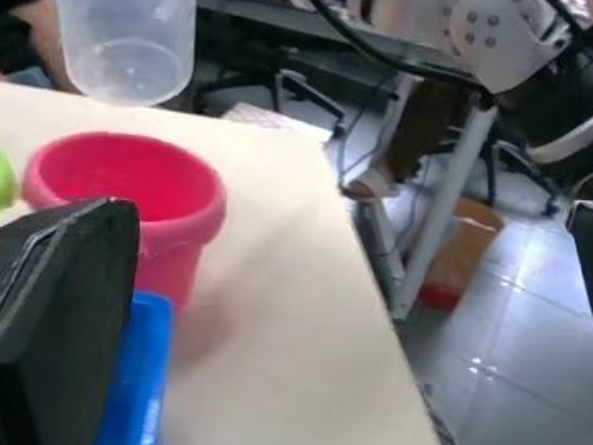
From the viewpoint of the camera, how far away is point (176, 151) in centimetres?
40.2

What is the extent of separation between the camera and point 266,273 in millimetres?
480

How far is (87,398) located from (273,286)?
1.288 feet

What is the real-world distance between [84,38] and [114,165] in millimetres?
77

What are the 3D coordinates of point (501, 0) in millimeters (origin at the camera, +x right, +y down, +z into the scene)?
(112, -121, 351)

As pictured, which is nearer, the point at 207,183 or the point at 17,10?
the point at 207,183

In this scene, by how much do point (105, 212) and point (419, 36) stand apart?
0.330 metres

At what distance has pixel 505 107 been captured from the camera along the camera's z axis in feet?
1.281

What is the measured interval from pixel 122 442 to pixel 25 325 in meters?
0.270

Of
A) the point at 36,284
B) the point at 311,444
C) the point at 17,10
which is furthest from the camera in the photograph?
the point at 17,10

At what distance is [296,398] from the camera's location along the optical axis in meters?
0.379

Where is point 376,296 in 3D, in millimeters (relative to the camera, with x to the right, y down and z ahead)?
(60, 56, 483)

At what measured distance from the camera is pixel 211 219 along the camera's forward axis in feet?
1.173

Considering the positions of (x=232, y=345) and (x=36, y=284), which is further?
(x=232, y=345)

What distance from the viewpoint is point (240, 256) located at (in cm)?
49.0

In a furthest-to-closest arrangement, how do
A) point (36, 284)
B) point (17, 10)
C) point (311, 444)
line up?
point (17, 10), point (311, 444), point (36, 284)

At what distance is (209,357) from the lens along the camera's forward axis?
39.3cm

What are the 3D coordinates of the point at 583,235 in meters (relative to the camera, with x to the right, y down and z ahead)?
(0.044, 0.002, 0.096)

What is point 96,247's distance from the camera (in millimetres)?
81

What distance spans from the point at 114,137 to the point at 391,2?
0.186 meters

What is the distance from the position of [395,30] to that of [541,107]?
97 millimetres

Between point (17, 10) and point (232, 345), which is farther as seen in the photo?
point (17, 10)

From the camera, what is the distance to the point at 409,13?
0.376 metres
